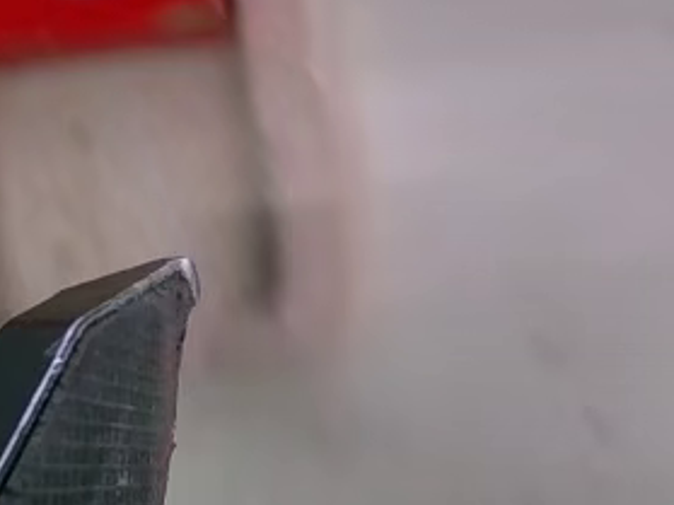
Can you tell how far the spot at pixel (37, 436) is from the camera, in centimeters? Round it. Reply in plain English. Relative to the camera, the spot at pixel (37, 436) sits at a depth of 7 cm.
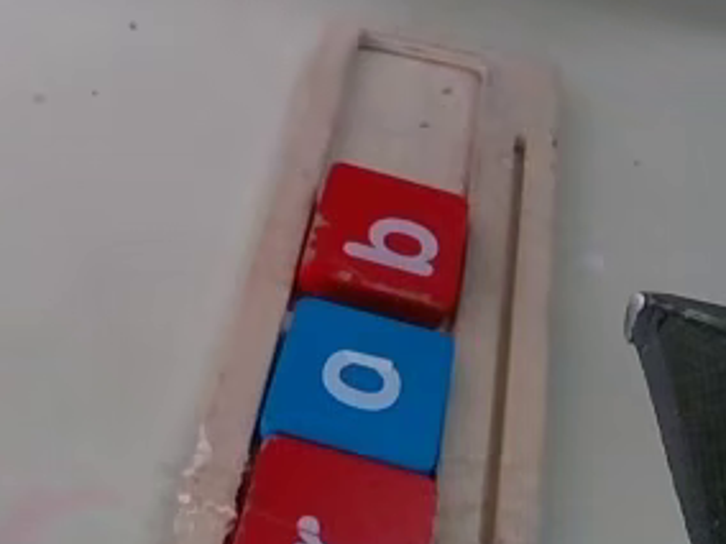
Can you tell how far the spot at pixel (443, 203) is from the camera, in centimeters? Round it. Reply in plain English. Relative to the camera, the spot at pixel (443, 203) sits at a depth of 21 cm.
